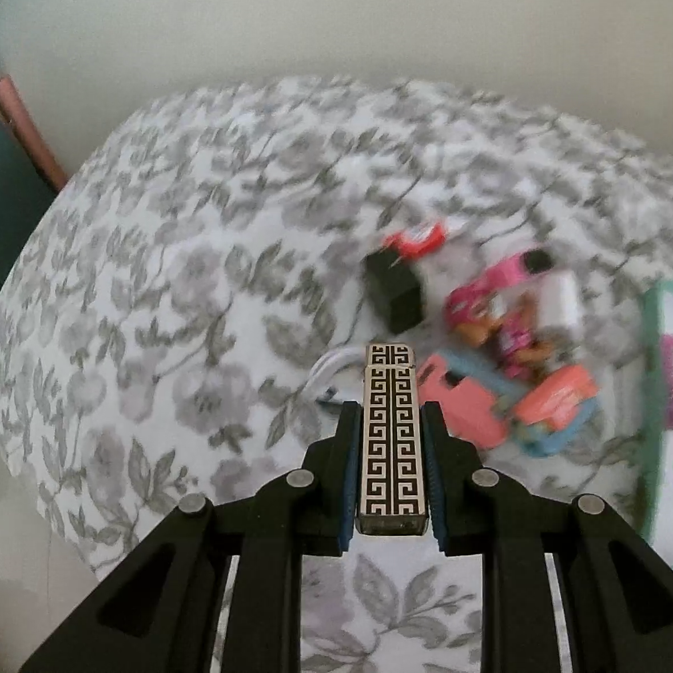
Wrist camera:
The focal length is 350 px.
camera fixed. does the floral cloth at [167, 310] move left or right to get centred horizontally? Answer in JSON.
Answer: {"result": "right"}
In camera terms, the target is the floral cloth at [167, 310]: what left/right, up/down and forward/back move should the gold-patterned bar at [393, 496] make to get there? In centimeters, please. Count right and down and forward as positive. Answer in JSON.
Answer: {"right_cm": -20.5, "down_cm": -5.5, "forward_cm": 20.0}
